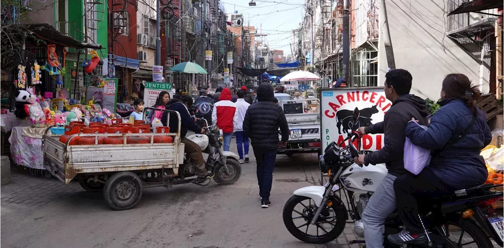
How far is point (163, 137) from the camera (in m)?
7.816
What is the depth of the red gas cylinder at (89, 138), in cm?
724.2
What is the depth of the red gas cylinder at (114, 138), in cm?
743.0
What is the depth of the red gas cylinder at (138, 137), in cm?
760.2
